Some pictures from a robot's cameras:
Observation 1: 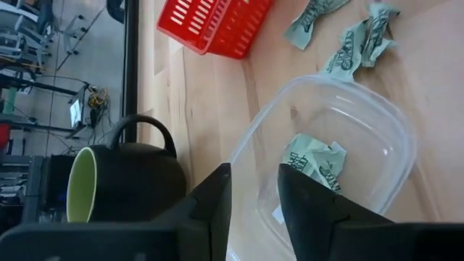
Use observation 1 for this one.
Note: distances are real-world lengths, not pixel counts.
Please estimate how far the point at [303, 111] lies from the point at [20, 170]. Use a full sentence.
Between the point at [303, 111] and the point at [20, 170], the distance is 312.9 centimetres.
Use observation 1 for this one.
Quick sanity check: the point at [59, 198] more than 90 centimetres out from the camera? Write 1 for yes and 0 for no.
1
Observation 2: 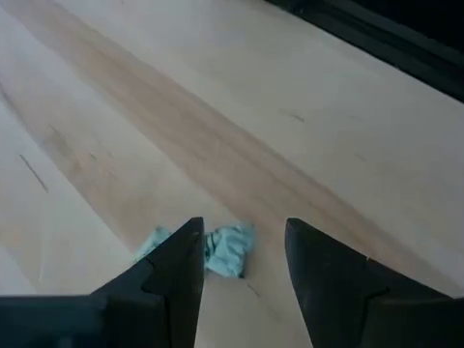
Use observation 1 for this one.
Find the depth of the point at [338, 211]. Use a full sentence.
By my estimate, the point at [338, 211] is 6.4 centimetres from the camera.
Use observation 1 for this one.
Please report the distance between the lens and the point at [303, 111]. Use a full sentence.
Relative to the camera, the point at [303, 111] sits at a depth of 20.2 centimetres.
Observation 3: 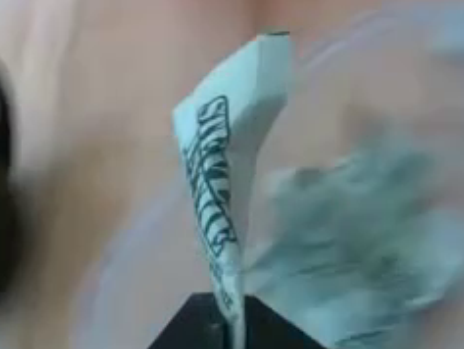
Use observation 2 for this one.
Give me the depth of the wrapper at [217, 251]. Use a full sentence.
The wrapper at [217, 251] has a depth from the camera of 12.5 centimetres.
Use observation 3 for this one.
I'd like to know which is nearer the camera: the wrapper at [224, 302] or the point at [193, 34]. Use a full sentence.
The nearer to the camera, of the wrapper at [224, 302] and the point at [193, 34], is the wrapper at [224, 302].
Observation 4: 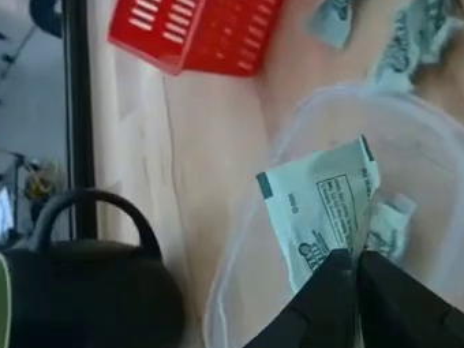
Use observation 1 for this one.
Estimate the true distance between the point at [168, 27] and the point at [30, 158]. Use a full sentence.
Measured in 3D, the distance from the point at [168, 27] to the point at [30, 158] is 283.3 centimetres.
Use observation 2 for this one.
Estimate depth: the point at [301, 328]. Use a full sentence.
Looking through the camera, the point at [301, 328] is about 11.9 centimetres away.
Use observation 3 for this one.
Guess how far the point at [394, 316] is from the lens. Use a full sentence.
Looking through the camera, the point at [394, 316] is about 17.8 centimetres away.
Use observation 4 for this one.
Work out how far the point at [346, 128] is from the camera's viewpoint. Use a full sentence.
The distance from the camera to the point at [346, 128] is 22.5 centimetres.
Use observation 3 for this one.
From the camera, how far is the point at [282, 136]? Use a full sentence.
By my estimate, the point at [282, 136] is 23.1 centimetres from the camera.
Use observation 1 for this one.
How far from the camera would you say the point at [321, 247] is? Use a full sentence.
The depth of the point at [321, 247] is 6.5 centimetres.
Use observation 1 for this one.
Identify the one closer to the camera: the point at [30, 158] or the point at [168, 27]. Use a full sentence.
Of the two, the point at [30, 158] and the point at [168, 27], the one nearest the camera is the point at [168, 27].
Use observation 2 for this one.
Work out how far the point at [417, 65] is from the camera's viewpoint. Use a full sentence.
The camera sees the point at [417, 65] at a depth of 14.3 centimetres.
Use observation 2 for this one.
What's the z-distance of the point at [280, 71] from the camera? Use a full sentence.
By my estimate, the point at [280, 71] is 15.7 centimetres from the camera.
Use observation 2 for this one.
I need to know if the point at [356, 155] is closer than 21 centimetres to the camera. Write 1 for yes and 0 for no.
1
